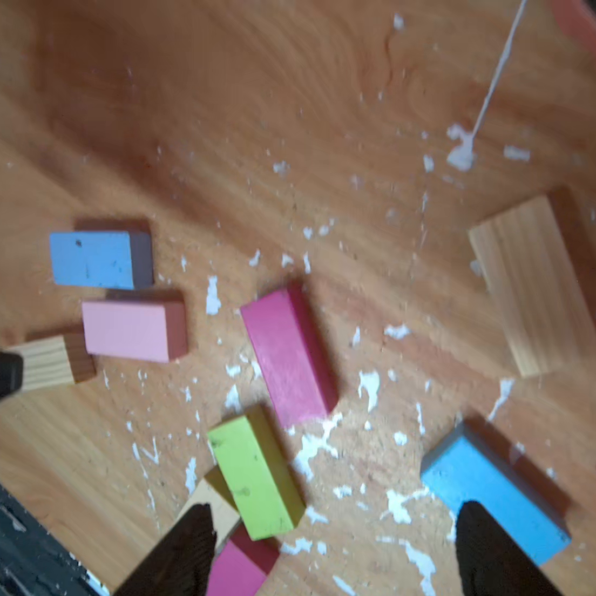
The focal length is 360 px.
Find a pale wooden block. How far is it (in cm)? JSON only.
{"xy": [517, 244], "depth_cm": 14.1}
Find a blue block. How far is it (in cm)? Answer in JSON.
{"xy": [96, 259], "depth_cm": 20.3}
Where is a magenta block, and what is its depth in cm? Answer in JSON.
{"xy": [244, 563], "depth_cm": 20.2}
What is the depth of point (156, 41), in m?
0.19
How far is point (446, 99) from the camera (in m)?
0.15
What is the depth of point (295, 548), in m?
0.21
